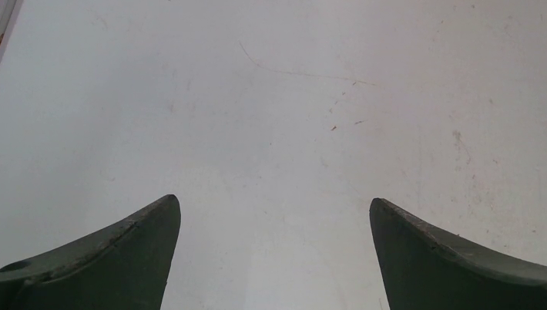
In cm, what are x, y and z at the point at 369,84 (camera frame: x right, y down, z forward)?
(11.2, -8.2, 38.9)

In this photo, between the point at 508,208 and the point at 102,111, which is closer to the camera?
the point at 102,111

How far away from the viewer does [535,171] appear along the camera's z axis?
1.289 feet

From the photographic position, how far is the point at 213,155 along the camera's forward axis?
0.342 metres

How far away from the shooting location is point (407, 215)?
11.8 centimetres

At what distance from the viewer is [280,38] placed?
1.266ft

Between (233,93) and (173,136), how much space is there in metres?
0.079

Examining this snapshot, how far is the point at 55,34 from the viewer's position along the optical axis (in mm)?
350

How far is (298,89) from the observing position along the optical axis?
1.226ft

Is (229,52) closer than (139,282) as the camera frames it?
No

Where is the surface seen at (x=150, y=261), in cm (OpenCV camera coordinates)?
(-4.4, 3.8, 11.6)

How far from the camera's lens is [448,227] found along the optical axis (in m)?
0.359

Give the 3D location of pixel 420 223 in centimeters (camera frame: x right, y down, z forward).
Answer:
(4.9, 2.3, 11.0)

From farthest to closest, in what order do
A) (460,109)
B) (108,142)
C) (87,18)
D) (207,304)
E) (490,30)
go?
(490,30) > (460,109) > (87,18) > (108,142) > (207,304)

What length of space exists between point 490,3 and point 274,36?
0.304 meters

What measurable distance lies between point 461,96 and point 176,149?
34.1cm

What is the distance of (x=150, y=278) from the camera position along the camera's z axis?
0.381 feet

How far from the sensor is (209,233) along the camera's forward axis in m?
0.322

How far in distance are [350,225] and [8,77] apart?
376 millimetres

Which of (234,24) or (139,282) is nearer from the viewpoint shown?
(139,282)

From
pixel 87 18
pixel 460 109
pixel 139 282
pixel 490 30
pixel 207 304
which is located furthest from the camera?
pixel 490 30

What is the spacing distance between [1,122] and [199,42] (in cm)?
21.0

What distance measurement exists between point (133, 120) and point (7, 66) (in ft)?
0.445
